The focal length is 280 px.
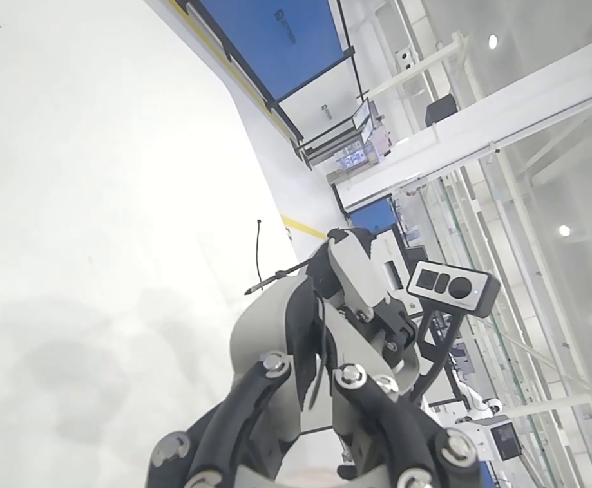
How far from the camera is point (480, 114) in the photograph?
275.6cm

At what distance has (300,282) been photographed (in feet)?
0.365

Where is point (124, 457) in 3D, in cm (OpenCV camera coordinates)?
(-10.7, 13.5, 16.6)

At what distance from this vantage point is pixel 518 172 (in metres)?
3.613

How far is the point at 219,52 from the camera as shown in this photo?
219.0 centimetres

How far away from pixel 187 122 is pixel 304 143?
270.3cm

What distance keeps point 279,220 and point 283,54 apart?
6.856 feet

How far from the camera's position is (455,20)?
412.8 cm

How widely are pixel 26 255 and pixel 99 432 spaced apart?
113 millimetres

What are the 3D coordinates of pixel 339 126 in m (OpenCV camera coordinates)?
(0.413, -1.028, 2.803)

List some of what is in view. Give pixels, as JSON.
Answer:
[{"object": "thin black strand", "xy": [257, 248]}]

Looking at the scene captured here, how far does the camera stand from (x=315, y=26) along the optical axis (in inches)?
83.77

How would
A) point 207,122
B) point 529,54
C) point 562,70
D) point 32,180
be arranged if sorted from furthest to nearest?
point 529,54
point 562,70
point 207,122
point 32,180

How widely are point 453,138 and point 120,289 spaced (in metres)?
3.277

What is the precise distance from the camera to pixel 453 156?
9.361ft

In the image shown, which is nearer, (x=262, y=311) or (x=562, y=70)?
(x=262, y=311)

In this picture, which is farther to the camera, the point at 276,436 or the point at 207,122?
the point at 207,122

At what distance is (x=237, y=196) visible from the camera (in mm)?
466
